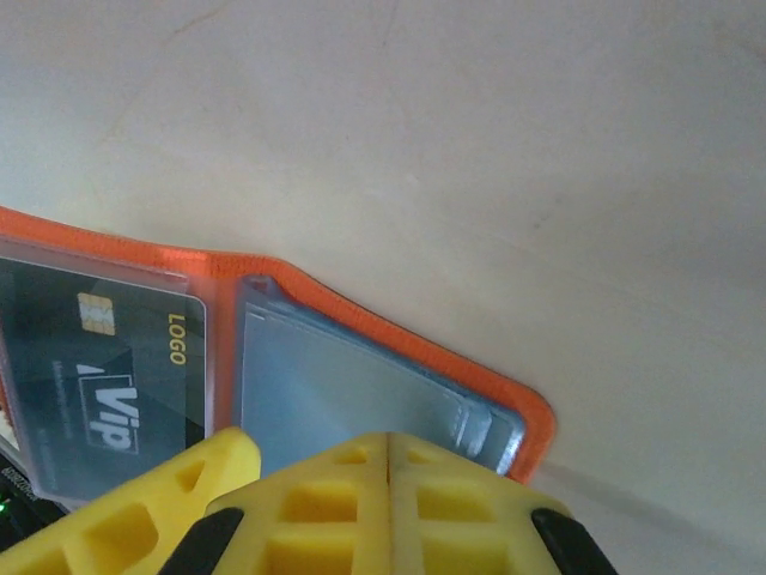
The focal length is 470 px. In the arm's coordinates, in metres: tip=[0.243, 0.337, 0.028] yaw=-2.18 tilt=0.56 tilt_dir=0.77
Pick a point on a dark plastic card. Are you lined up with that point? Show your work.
Dark plastic card: at (104, 353)
Going straight down, the gripper lands at: (413, 427)
Error right in the image ≈ -0.079 m
Error up in the image ≈ 0.006 m
Image right, in the arm's axes = (cos(yaw), sin(yaw)) = (cos(-2.18), sin(-2.18)) = (-0.572, -0.820)
Image up, in the arm's axes = (-sin(yaw), cos(yaw)) = (0.820, -0.572)
Move = error right × image right + error up × image up = -0.079 × (-0.572, -0.820) + 0.006 × (0.820, -0.572) = (0.050, 0.061) m
Target = tip + move = (0.243, 0.337) + (0.050, 0.061) = (0.293, 0.398) m
Distance to move = √(0.050² + 0.061²) = 0.079 m
Lined up (within 0.02 m)? 0.079 ≥ 0.02, so no
